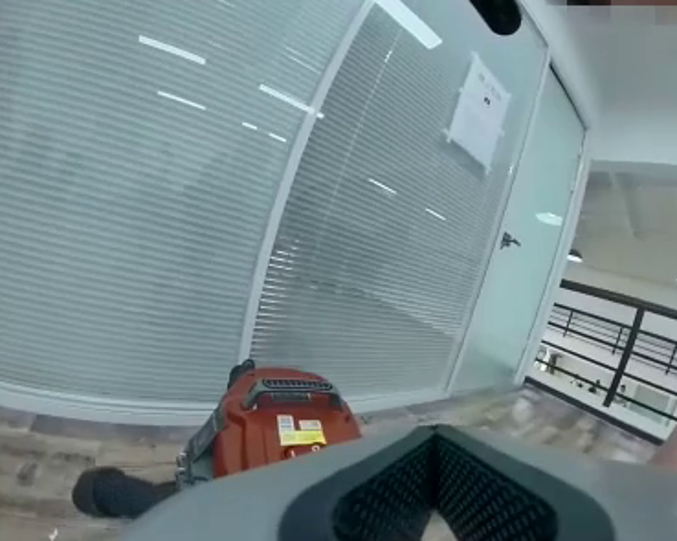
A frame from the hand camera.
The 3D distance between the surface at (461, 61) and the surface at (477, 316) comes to fifty-two inches.
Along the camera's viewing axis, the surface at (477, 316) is fifty-six inches out.
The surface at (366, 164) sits thirty-eight inches from the camera.
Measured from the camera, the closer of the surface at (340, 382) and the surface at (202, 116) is the surface at (202, 116).
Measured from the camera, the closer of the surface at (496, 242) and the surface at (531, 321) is the surface at (496, 242).
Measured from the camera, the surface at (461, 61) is forty inches away.
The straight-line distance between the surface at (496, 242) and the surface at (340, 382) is forty-three inches.
